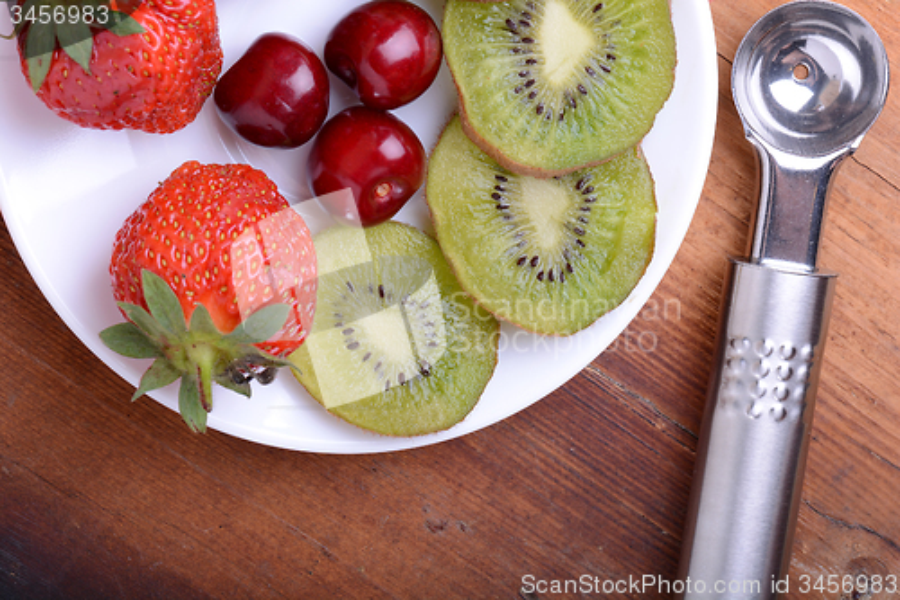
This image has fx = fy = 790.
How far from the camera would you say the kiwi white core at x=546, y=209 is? Depth: 17.1 centimetres.
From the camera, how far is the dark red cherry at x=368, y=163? Approximately 16.0 centimetres.
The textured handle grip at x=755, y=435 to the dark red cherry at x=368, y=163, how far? Looks like 10.3 centimetres.
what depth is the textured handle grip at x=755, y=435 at 17.4 centimetres or so.
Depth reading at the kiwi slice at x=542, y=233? It's about 17.1 centimetres away.
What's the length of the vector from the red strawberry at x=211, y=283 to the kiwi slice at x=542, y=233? 7.1 centimetres or so.
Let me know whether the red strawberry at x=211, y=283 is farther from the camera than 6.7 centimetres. Yes.
